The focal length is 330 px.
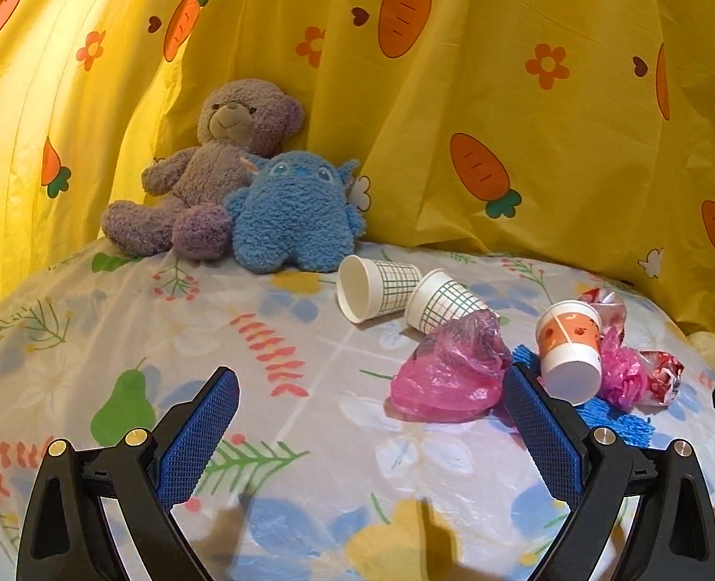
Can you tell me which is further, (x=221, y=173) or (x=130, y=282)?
(x=221, y=173)

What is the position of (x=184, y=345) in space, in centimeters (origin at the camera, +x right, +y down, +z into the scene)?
(-16.0, 5.2, 27.0)

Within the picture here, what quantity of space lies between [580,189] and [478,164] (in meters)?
0.177

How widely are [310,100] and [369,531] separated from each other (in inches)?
24.25

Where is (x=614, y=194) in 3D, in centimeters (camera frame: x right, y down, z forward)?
(39.1, -14.4, 36.9)

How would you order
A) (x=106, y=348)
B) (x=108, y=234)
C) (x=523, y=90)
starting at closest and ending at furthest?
(x=106, y=348)
(x=108, y=234)
(x=523, y=90)

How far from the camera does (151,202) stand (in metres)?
0.520

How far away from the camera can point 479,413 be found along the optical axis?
237 millimetres

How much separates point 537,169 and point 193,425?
55.5cm

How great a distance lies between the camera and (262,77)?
0.501 m

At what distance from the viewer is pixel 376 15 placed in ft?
1.204

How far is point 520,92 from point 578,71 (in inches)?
4.33

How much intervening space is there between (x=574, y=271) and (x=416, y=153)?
33.6 cm

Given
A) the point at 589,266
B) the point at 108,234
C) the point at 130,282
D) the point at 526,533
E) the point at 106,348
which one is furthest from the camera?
the point at 589,266

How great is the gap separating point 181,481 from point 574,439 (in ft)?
0.338

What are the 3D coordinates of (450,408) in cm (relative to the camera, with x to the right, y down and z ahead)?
(6.6, 8.5, 21.8)

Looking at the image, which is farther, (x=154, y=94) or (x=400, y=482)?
(x=154, y=94)

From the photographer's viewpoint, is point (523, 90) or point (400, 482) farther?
point (523, 90)

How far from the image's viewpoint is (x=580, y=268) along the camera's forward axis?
0.479 metres

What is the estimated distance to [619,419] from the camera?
0.205m

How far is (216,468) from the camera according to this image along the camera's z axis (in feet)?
0.559

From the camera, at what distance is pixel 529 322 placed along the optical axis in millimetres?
364

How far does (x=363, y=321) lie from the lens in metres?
0.346
